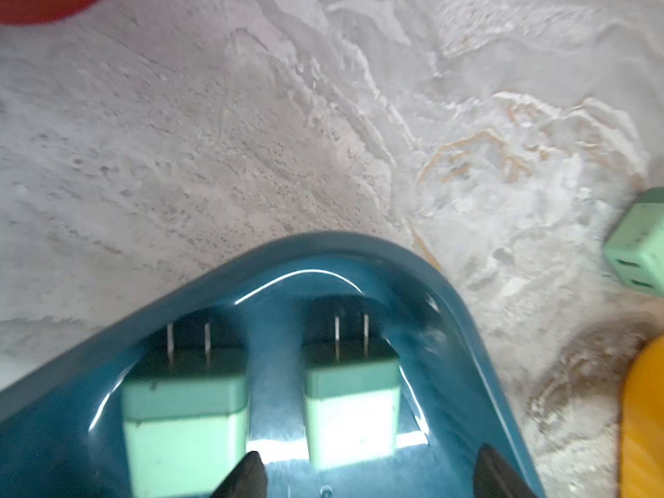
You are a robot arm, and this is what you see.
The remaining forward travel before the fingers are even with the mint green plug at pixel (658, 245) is 10 cm.
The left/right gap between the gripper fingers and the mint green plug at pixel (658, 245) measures 15 cm right.
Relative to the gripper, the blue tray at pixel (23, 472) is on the left.
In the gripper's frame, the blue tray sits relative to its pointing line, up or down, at 2 cm down.
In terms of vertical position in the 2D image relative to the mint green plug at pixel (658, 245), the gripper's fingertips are further down.
